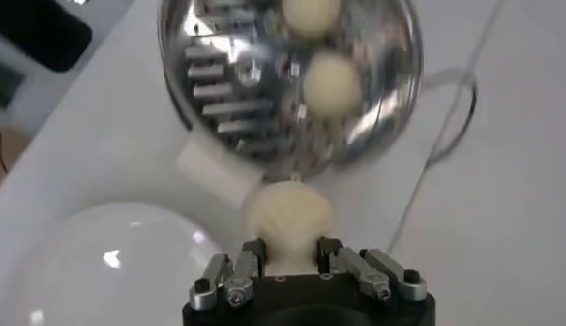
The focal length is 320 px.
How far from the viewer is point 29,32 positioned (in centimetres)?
82.3

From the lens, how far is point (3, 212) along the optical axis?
0.428 m

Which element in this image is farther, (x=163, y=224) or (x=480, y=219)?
(x=480, y=219)

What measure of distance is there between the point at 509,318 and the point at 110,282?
743 mm

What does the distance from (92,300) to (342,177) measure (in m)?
0.458

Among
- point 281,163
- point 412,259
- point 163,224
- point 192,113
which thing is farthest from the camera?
point 412,259

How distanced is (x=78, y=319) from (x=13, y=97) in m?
0.741

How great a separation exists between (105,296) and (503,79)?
81.3cm

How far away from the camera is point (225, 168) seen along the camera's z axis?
1.128 feet

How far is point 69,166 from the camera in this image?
18.02 inches

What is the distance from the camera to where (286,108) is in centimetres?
41.0

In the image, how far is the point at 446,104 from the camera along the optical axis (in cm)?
65.4

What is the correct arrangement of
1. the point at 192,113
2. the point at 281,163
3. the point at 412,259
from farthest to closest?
the point at 412,259 → the point at 281,163 → the point at 192,113

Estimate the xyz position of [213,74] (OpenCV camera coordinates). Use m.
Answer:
(-0.085, -0.108, 0.389)

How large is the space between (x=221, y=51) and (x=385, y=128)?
0.218 meters

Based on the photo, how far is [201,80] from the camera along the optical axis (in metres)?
0.384

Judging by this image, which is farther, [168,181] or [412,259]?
[412,259]

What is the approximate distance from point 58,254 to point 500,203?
794mm

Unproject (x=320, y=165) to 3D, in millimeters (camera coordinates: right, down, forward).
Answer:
(45, 4, 382)

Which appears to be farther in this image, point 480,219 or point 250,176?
point 480,219

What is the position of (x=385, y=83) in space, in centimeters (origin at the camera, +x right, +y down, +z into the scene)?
(12.7, -9.8, 40.1)

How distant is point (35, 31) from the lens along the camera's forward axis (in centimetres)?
83.4

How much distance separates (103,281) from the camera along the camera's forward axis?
45.7 cm
